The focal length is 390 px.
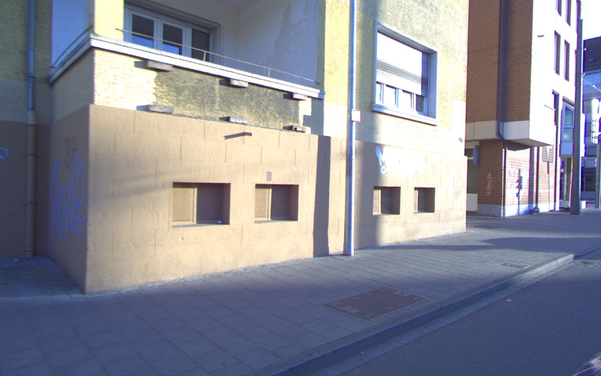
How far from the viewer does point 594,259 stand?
27.9 ft

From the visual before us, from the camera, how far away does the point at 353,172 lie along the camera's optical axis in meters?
7.30

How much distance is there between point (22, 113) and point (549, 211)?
22.7 m

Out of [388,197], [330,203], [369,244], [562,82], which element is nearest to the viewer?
[330,203]

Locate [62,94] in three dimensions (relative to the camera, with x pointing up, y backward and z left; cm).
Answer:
(139, -573, 368)

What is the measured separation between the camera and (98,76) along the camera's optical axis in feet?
14.7

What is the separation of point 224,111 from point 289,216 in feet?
7.14

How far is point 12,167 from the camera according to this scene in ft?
19.1

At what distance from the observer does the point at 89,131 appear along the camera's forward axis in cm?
443

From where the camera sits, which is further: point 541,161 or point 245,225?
point 541,161

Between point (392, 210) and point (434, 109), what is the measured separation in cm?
292

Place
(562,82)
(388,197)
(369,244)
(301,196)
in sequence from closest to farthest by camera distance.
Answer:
(301,196) → (369,244) → (388,197) → (562,82)

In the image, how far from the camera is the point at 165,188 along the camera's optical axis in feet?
16.6

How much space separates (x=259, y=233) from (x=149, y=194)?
1940mm

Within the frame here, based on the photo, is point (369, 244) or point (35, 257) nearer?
point (35, 257)

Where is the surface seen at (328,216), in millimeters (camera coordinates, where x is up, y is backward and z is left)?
(-506, -7318, -508)

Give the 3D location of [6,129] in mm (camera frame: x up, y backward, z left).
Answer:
(882, -5765, 4633)

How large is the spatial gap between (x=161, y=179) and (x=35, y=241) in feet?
9.28

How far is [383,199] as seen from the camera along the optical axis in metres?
8.94

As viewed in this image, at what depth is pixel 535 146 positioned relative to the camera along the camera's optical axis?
20363mm

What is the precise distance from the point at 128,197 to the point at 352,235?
411cm

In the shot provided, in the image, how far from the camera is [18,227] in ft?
19.4

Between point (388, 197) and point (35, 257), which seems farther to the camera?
point (388, 197)
